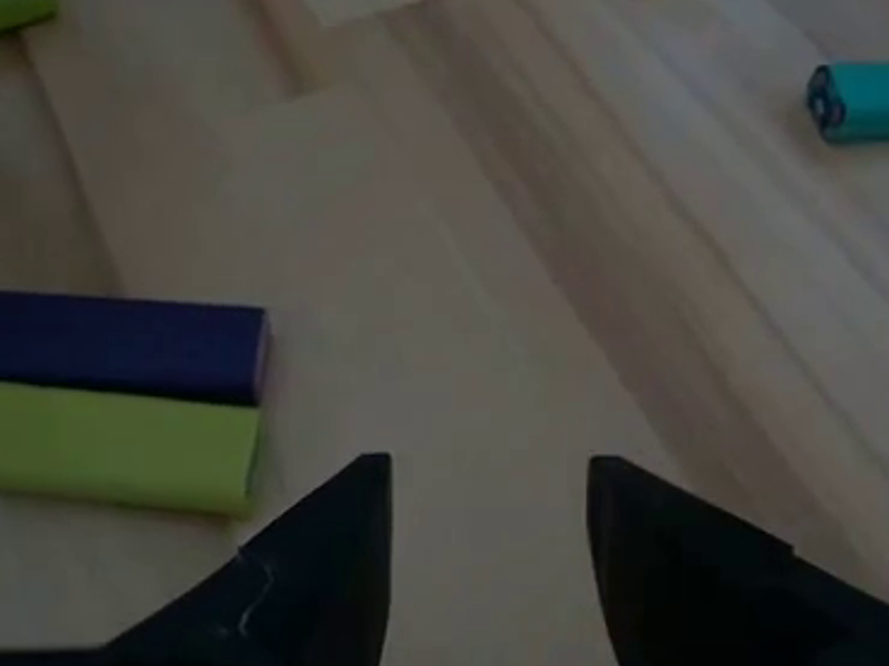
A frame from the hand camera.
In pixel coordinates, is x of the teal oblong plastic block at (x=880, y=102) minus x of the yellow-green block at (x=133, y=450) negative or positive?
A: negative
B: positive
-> B
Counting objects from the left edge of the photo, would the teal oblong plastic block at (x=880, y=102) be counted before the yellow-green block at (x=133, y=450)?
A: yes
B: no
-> B
